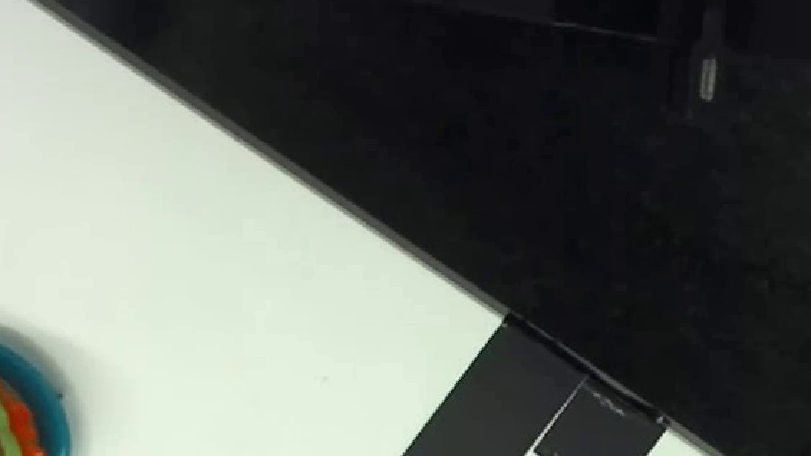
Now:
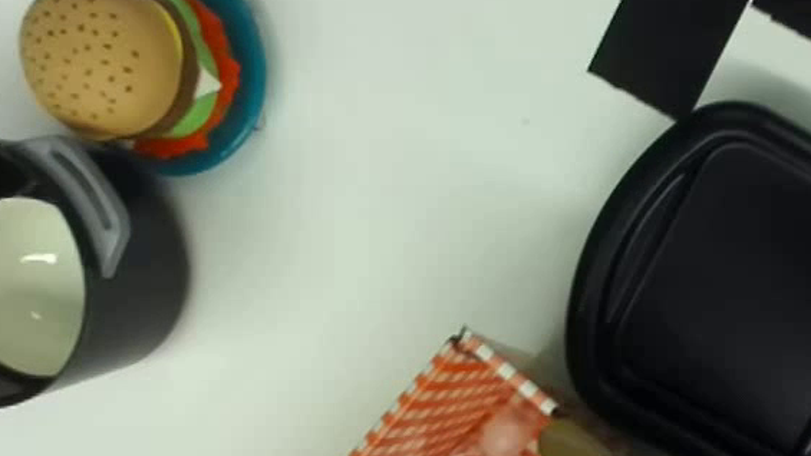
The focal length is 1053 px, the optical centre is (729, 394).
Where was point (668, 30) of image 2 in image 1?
out of view
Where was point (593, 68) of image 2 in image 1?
out of view
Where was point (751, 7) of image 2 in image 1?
[532, 453]
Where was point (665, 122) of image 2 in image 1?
out of view
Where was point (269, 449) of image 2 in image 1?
out of view
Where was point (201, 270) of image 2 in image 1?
out of view
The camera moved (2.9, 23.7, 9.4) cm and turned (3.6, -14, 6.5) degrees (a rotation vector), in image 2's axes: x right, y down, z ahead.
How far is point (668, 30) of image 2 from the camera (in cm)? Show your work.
In image 1: out of view, so can't triangulate
Depth by eye ~ 46.2 cm
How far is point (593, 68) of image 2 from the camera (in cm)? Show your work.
In image 1: out of view, so can't triangulate
Depth by eye ~ 46.9 cm
